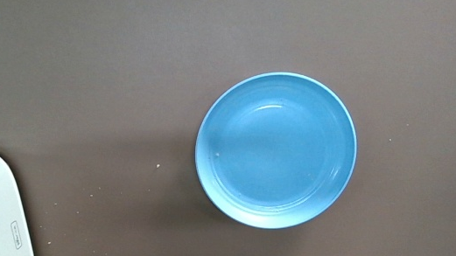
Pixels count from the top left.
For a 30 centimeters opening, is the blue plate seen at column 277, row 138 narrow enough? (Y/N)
Y
